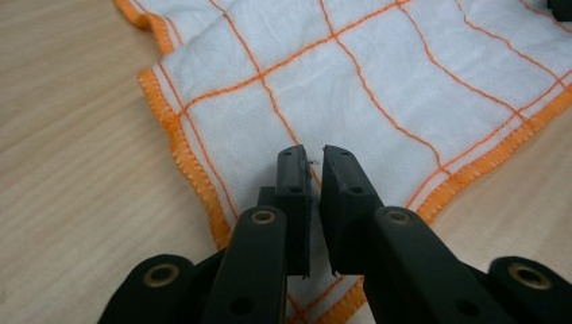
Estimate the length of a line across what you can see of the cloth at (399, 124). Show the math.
Actual size ≈ 17.0 cm
Edges: (162, 124), (544, 124)
Size in the image = 544 - 162 = 382 px
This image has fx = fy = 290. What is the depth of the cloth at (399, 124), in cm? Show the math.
Distance from the camera = focal length × actual size / size in the image = 290 × 17.0 / 382 = 12.9 cm
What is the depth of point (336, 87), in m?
0.131
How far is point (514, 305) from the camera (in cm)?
5.2
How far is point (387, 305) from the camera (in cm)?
6.4
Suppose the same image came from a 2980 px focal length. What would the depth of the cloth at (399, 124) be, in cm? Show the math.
Distance from the camera = focal length × actual size / size in the image = 2980 × 17.0 / 382 = 132.6 cm
